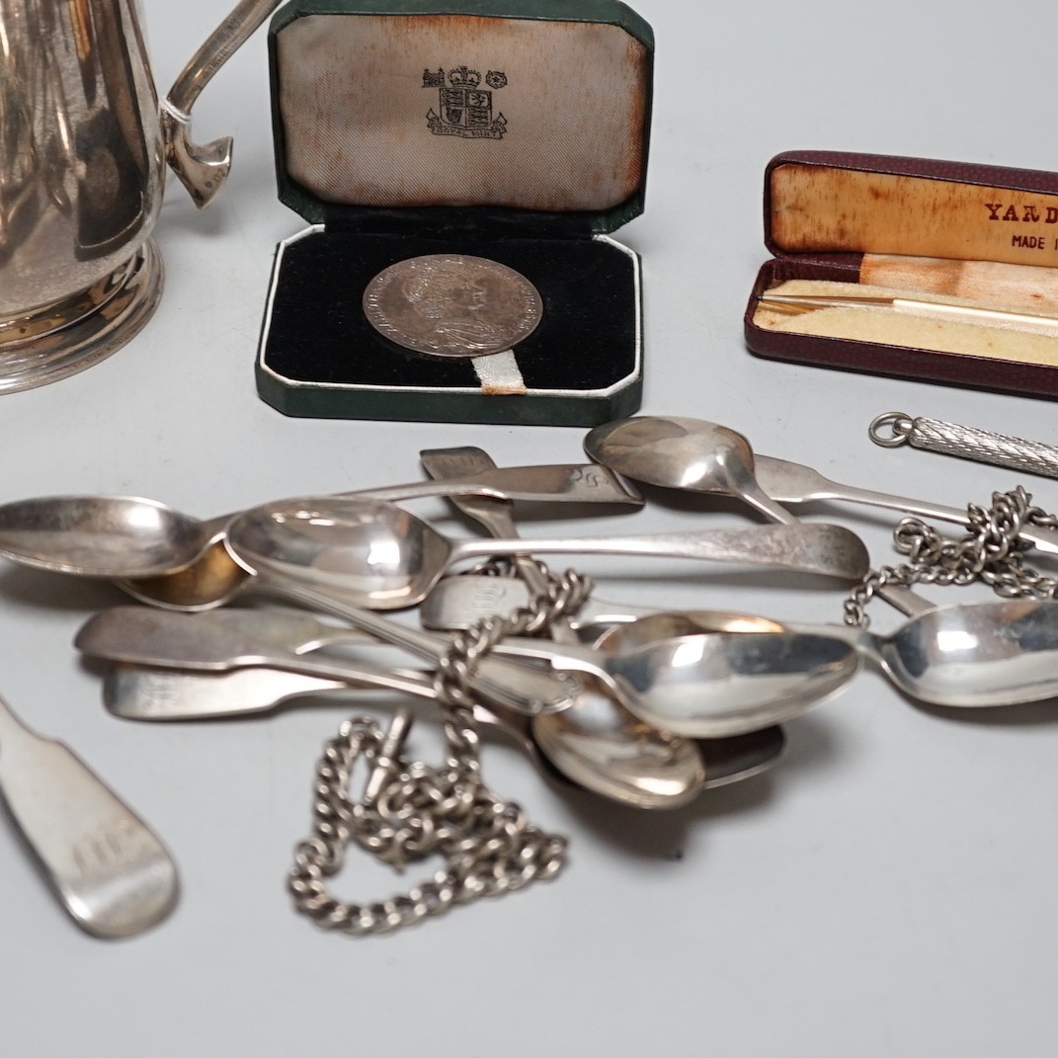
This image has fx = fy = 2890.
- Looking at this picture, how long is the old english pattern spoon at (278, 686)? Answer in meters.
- 0.130 metres
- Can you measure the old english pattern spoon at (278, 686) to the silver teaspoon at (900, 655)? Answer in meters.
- 0.121 metres
